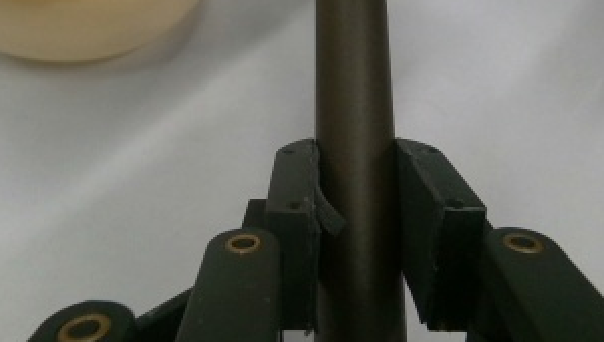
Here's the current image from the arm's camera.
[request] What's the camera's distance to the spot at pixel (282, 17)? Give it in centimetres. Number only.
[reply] 18.1
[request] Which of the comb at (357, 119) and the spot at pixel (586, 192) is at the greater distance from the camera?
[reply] spot at pixel (586, 192)
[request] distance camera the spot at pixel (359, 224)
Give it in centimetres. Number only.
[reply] 8.9
